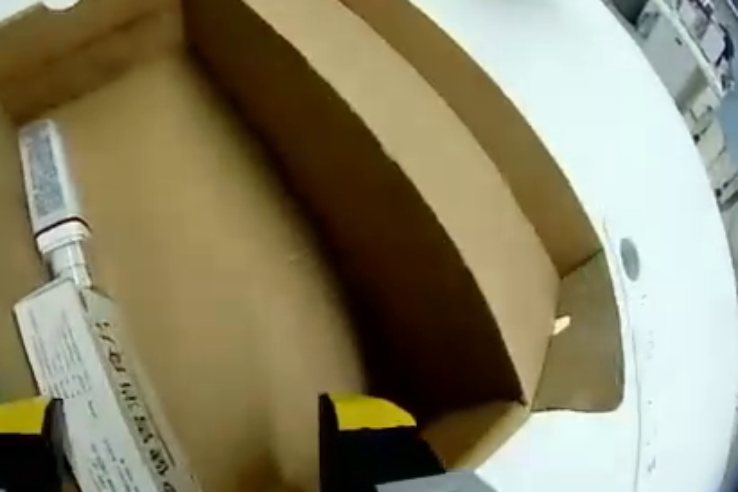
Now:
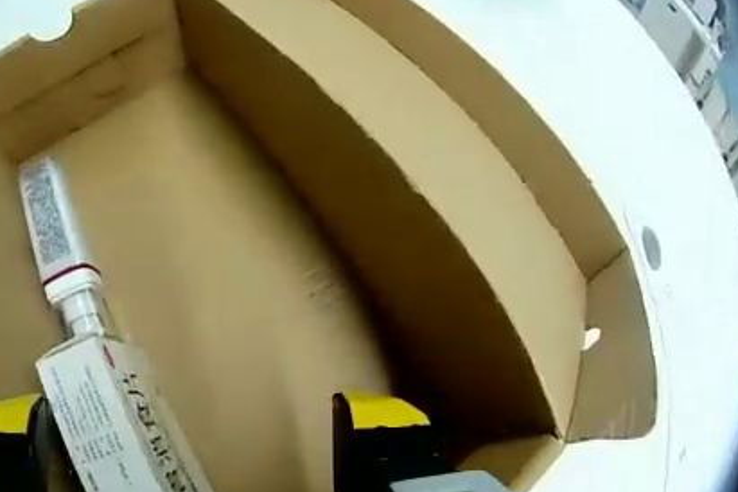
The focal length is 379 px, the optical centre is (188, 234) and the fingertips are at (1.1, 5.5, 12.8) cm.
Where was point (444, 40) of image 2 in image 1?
[438, 41]
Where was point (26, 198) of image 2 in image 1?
[25, 154]
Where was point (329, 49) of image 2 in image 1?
[326, 39]
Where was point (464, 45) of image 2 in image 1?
[458, 48]
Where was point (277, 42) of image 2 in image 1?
[278, 27]
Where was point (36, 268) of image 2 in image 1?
[30, 219]
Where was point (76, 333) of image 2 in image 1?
[58, 279]
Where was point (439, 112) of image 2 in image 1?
[426, 105]
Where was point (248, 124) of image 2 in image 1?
[242, 103]
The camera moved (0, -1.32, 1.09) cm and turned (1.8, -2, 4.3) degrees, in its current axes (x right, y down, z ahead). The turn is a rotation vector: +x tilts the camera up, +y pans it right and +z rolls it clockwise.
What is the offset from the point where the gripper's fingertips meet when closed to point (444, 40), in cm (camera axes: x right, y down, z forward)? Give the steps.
In image 1: (438, 41)
Lens distortion: too large to triangulate
Depth: about 18.4 cm
Right of the camera: about 17.0 cm
Down from the camera: about -12.9 cm
Offset = (right, down, depth) - fingertips = (17.0, -12.9, 18.4) - (1.1, 5.5, 12.8) = (15.9, -18.4, 5.6) cm
Between the fingers? no
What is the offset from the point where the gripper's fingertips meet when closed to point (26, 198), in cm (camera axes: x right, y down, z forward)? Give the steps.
In image 1: (25, 154)
Lens distortion: too large to triangulate
Depth: about 20.9 cm
Right of the camera: about -9.6 cm
Down from the camera: about -2.1 cm
Offset = (right, down, depth) - fingertips = (-9.6, -2.1, 20.9) - (1.1, 5.5, 12.8) = (-10.7, -7.6, 8.1) cm
Between the fingers? no
